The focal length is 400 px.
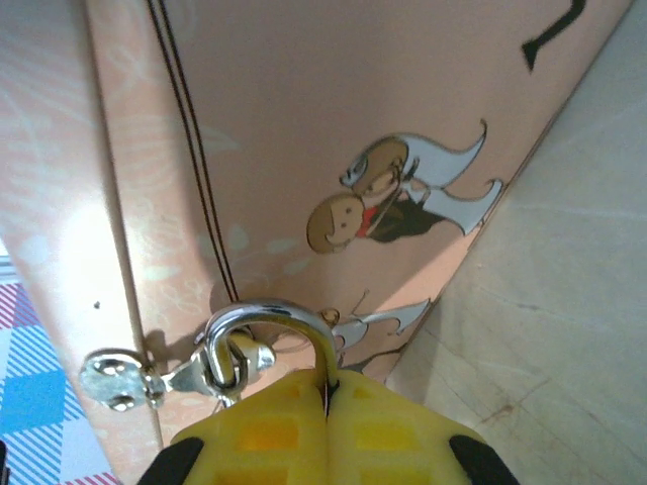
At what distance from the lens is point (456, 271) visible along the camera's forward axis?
9.7 cm

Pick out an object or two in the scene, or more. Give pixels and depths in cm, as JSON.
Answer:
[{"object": "hasp", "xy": [116, 376], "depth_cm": 7.8}, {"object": "padlock", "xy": [268, 311], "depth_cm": 7.4}]

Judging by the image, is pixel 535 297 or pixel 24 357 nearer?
pixel 535 297

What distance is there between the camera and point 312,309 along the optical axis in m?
0.085

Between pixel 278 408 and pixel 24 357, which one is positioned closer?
pixel 278 408

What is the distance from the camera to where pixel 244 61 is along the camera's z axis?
0.044m

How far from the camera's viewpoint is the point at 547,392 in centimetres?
7.6

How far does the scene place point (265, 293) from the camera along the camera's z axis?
7.5 cm

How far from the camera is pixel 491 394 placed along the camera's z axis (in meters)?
0.089

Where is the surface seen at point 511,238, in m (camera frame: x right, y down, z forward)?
(0.040, -0.001, 0.081)

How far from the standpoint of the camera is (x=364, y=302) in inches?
3.57

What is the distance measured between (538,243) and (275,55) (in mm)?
60

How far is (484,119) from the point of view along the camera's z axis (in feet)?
0.207

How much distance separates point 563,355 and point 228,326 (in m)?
0.062

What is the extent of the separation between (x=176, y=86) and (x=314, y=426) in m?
0.055

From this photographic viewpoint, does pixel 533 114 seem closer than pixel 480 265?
Yes

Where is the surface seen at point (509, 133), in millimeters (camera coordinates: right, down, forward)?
(32, -19, 67)

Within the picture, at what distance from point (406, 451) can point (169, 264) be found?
0.154 ft
